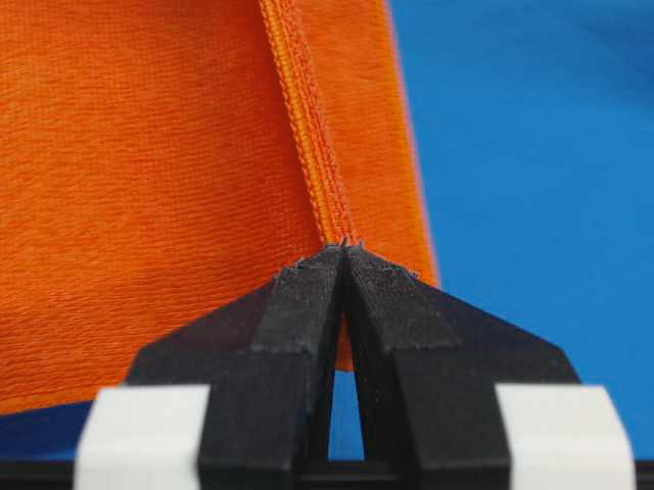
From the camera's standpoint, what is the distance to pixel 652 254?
22.8cm

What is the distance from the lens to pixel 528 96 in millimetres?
237

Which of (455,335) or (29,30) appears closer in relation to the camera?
(455,335)

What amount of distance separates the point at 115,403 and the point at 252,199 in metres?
0.130

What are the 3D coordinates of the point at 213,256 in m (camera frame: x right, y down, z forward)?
(-0.031, 0.005, 0.196)

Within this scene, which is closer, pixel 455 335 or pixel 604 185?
pixel 455 335

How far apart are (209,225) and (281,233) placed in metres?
0.022

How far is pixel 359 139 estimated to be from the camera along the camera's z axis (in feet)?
0.712

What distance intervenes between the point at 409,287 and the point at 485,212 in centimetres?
12.2

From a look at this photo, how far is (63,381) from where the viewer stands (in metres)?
0.185

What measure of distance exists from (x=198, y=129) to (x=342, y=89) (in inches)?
2.03

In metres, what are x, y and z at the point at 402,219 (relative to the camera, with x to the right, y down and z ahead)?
(0.028, -0.007, 0.212)

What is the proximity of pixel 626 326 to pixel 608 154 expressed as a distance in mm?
62

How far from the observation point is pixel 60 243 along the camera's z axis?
0.195 m

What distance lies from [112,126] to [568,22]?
172 mm

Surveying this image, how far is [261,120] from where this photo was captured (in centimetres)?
20.3

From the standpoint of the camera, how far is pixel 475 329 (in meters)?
0.089

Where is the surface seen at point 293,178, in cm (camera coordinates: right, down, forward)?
(-0.7, -1.9, 19.7)

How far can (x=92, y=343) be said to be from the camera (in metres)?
0.189

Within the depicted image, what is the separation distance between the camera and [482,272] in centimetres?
22.0

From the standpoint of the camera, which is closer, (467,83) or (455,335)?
(455,335)
